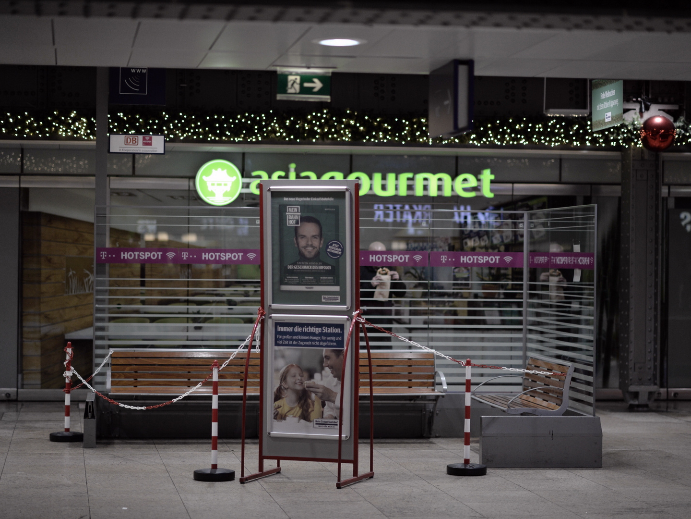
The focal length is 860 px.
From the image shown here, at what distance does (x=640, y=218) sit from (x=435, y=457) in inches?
234

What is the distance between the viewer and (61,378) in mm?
12947

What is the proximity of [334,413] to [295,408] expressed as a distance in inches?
14.1

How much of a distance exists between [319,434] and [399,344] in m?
3.84

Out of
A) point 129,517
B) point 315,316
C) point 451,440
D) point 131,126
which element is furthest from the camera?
point 131,126

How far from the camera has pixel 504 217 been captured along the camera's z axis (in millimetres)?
13799

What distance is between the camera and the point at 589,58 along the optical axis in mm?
8198

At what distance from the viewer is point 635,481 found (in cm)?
783

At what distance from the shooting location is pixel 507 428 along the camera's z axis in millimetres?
8270

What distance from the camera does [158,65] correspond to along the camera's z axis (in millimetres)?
8363

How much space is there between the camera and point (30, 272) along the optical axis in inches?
507

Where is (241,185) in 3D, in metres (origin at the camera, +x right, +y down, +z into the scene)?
(-1.54, -1.09, 12.78)

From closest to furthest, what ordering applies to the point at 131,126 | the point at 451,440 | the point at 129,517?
the point at 129,517 → the point at 451,440 → the point at 131,126

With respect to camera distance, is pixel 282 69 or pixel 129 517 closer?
pixel 129 517

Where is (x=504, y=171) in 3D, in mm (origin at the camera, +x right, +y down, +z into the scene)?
(2450, -1356, 13245)

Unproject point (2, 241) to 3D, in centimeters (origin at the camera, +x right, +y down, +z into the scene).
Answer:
(-513, -27, 1287)

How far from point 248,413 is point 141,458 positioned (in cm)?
155

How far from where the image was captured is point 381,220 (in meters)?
12.1

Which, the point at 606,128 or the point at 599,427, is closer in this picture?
the point at 599,427

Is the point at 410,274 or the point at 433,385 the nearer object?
the point at 433,385

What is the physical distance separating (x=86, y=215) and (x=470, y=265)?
19.4 ft

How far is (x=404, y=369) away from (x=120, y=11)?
6575 mm

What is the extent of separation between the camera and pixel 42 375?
42.3ft
